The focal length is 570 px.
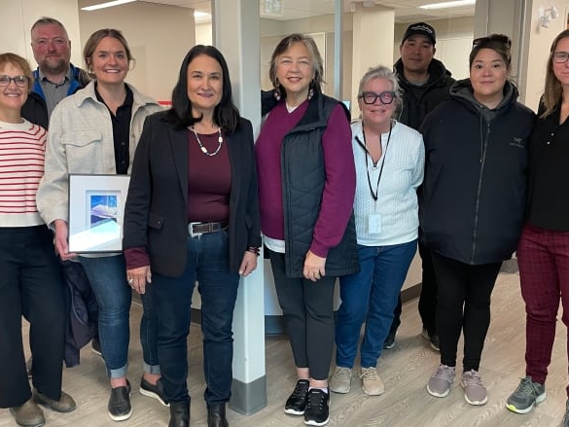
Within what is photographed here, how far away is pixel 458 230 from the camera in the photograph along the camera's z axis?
2.32 m

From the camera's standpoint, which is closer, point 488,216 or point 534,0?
point 488,216

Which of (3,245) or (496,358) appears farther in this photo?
(496,358)

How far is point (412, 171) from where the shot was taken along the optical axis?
7.97 feet

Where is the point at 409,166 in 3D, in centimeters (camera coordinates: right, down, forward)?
(52, -20, 240)

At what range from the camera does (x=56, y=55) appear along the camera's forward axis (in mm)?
2653

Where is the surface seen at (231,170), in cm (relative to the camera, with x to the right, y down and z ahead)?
(-19, -15, 201)

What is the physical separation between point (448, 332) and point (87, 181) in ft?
5.49

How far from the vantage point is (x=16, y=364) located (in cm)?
227

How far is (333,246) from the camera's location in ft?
7.15

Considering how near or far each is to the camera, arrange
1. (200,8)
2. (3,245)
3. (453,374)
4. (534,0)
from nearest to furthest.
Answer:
(3,245) < (453,374) < (534,0) < (200,8)

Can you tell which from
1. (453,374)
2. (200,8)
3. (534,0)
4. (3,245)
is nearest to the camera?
(3,245)

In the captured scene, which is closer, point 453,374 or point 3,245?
point 3,245

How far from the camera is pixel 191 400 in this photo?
252 cm

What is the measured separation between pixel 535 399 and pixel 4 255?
88.5 inches

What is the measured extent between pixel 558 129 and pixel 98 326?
198cm

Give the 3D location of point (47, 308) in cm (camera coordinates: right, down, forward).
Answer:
(-95, 38, 228)

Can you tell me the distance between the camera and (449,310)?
8.27ft

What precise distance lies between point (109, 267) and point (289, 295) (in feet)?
2.39

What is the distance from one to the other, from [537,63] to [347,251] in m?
3.12

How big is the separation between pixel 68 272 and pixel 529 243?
1.90 meters

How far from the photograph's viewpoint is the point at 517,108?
2.30 metres

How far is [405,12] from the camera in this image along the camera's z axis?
7765mm
